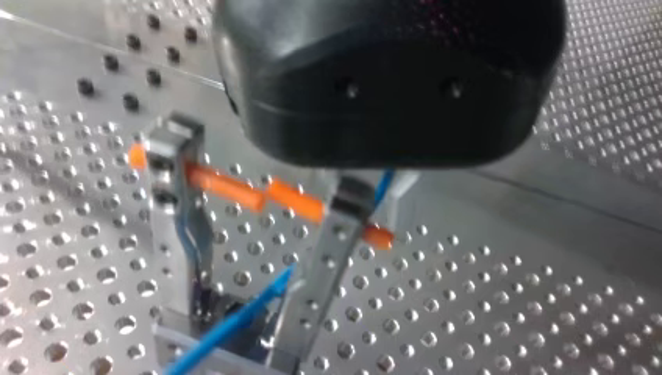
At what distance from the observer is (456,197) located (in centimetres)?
31.7

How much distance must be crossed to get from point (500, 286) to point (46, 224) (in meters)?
0.246

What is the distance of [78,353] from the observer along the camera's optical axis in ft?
0.662

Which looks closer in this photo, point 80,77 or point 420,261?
point 420,261

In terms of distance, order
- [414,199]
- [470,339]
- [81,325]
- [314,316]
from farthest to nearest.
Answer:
1. [414,199]
2. [470,339]
3. [81,325]
4. [314,316]

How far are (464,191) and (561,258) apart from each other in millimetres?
73

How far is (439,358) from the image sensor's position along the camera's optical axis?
238 millimetres

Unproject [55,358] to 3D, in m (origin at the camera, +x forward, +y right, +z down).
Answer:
(0.200, -0.118, 0.066)

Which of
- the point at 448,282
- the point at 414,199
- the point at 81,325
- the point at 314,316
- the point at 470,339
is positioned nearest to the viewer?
the point at 314,316

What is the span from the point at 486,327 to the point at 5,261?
9.45 inches

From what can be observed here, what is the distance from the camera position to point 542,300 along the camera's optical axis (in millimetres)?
276

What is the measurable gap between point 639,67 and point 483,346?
413 millimetres

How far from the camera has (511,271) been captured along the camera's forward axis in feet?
0.937

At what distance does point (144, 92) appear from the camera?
314 mm

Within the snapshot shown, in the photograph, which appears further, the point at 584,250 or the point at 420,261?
the point at 584,250

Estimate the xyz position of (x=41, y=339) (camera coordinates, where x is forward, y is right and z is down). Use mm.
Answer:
(202, -126, 59)

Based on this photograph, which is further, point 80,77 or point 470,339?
point 80,77

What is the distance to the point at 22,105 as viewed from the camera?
0.285 metres

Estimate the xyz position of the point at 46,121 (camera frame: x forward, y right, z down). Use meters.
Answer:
(0.282, -0.172, -0.048)

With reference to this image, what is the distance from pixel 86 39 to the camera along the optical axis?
33.8 cm

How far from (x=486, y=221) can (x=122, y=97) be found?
0.245 m

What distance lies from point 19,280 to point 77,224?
0.037m

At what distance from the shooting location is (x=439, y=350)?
0.241 m
